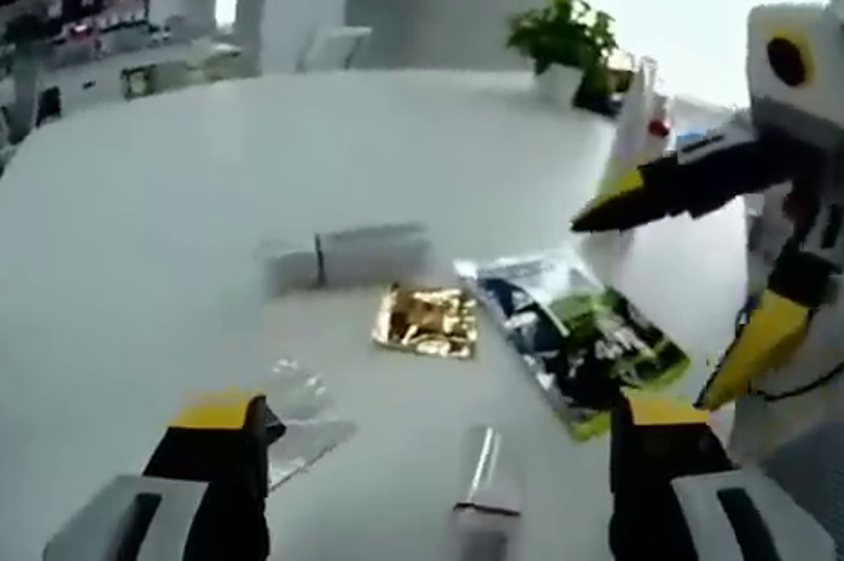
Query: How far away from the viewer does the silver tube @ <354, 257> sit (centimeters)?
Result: 25.5 cm
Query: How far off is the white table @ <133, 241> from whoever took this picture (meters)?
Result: 0.257 m
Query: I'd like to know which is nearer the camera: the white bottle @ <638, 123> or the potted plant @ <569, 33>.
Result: the white bottle
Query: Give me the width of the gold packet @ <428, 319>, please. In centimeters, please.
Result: 6.3 cm
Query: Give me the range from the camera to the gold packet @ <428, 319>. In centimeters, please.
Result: 23.9 cm
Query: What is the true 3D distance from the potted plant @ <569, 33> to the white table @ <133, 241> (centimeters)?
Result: 111.2 cm
